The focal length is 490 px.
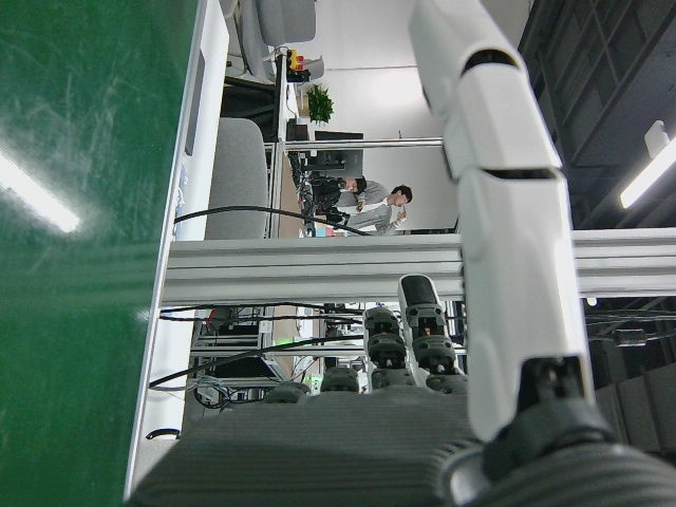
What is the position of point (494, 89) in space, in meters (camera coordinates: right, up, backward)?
(0.025, 0.027, -0.079)

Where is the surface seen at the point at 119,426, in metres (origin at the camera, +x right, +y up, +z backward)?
(-0.117, -0.090, -0.261)

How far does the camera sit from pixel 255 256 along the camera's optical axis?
1.611ft

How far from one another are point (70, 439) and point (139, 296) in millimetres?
92

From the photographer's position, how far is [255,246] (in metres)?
0.49

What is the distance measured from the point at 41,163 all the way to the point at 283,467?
0.19m

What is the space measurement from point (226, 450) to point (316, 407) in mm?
18

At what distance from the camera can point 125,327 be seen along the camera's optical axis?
0.27 metres

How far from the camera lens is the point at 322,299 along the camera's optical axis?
48.5 centimetres

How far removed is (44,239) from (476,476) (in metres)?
0.20

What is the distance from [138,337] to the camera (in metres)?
0.29

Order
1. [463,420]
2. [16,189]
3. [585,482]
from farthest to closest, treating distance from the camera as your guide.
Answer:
[16,189], [463,420], [585,482]

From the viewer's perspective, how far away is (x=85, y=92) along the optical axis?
23.8 cm

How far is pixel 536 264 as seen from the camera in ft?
0.22

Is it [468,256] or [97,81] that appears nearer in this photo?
[468,256]

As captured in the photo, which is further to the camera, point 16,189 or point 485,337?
point 16,189

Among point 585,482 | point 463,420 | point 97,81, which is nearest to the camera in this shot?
point 585,482

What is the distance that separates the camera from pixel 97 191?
24.7 centimetres

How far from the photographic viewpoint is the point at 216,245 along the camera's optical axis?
1.641 feet

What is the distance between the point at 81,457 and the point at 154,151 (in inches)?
7.24

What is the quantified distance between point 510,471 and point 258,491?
0.119ft

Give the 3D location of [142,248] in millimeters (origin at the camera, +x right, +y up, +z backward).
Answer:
(-118, 5, -293)

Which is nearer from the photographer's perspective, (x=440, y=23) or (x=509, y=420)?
(x=509, y=420)
